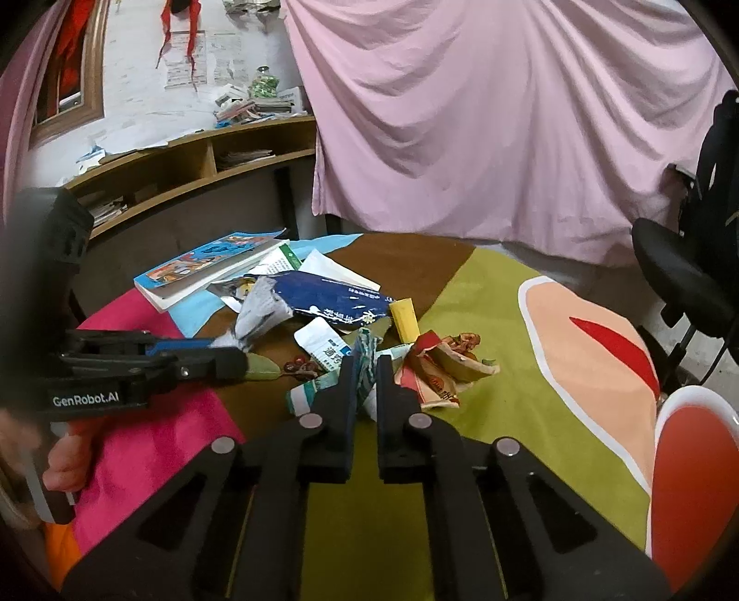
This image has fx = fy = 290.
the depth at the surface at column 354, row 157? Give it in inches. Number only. 38.1
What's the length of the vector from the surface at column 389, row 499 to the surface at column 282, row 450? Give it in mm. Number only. 71
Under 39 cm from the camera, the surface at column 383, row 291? Yes.
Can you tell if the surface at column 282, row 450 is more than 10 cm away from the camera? No.
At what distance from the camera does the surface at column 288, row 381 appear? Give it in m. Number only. 0.165
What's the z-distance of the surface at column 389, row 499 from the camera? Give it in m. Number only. 0.102
